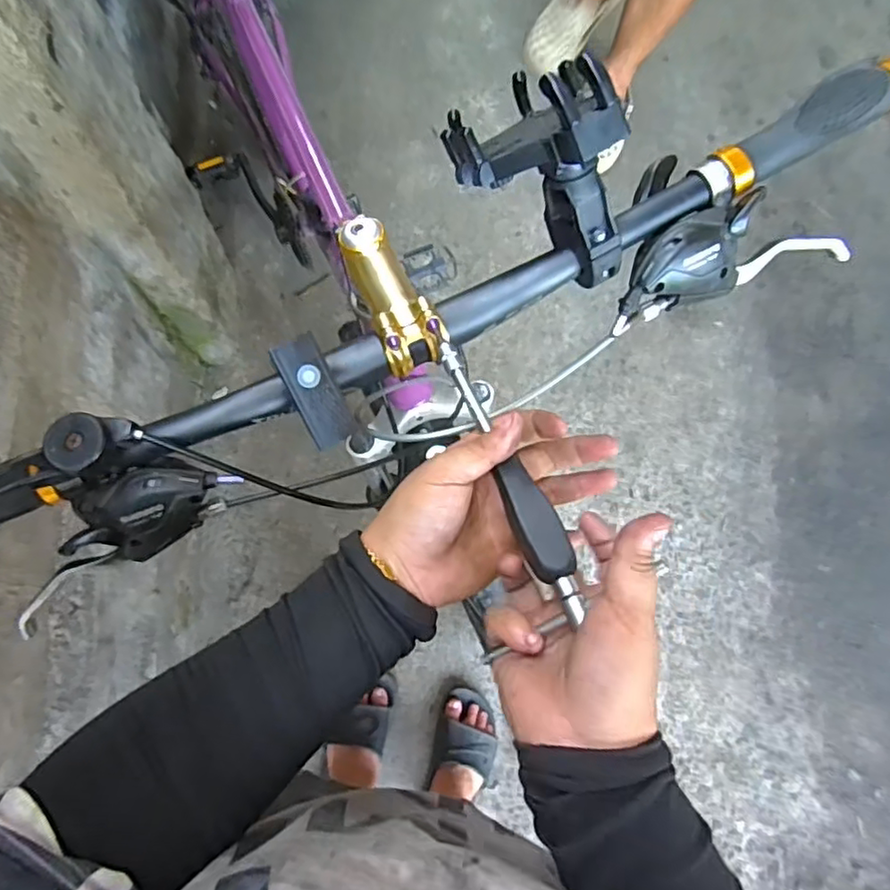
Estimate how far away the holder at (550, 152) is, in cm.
35.2
